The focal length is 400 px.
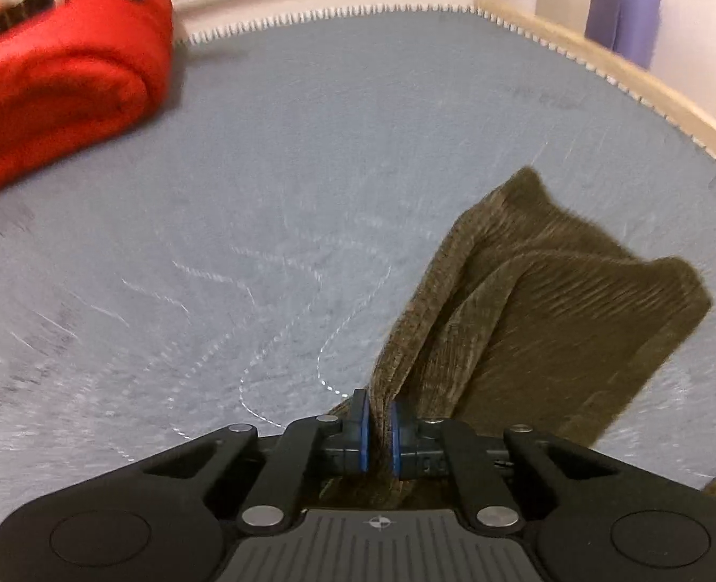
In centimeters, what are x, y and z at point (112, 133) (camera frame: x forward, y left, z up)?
(51.8, 39.9, 25.7)

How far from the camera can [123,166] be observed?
18.17 inches

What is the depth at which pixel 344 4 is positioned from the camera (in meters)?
0.901

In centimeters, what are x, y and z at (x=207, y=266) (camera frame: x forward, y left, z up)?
(32.7, 13.0, 2.2)

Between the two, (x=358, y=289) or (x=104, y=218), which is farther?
(x=104, y=218)

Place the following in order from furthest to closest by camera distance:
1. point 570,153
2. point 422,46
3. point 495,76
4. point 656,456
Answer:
point 422,46 → point 495,76 → point 570,153 → point 656,456

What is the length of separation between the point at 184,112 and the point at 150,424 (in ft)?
1.674

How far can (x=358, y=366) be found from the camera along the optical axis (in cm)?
25.9

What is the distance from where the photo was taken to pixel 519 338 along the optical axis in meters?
0.209

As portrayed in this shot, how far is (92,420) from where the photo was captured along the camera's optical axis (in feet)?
0.773

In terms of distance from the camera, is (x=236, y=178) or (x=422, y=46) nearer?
(x=236, y=178)

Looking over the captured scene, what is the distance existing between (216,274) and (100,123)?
0.424 meters

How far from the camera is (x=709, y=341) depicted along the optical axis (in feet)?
0.809

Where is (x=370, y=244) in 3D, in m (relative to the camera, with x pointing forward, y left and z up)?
(0.331, -0.010, 0.039)

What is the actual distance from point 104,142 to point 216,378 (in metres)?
0.523

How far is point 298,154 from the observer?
432mm

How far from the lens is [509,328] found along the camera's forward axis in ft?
0.693

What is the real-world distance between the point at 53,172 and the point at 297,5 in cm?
76.5

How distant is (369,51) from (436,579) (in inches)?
31.64

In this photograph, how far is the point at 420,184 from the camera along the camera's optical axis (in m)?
0.383

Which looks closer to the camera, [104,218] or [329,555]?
[329,555]

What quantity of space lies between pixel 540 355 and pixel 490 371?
3.2 cm

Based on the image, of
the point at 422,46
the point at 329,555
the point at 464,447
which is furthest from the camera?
the point at 422,46
